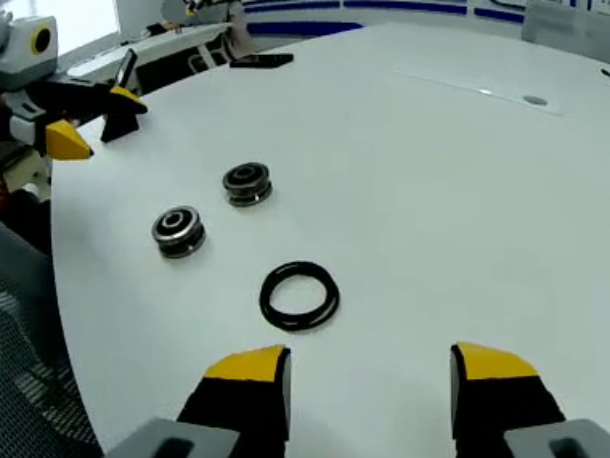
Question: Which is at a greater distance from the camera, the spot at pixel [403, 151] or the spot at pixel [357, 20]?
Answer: The spot at pixel [357, 20]

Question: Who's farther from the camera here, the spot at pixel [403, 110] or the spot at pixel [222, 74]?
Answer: The spot at pixel [222, 74]

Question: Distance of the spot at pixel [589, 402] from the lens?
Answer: 108 mm

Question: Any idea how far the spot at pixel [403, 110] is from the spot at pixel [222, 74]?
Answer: 457 mm

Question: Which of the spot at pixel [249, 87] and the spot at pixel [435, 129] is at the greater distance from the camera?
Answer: The spot at pixel [249, 87]

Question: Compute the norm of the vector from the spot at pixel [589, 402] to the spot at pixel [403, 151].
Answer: 272 mm

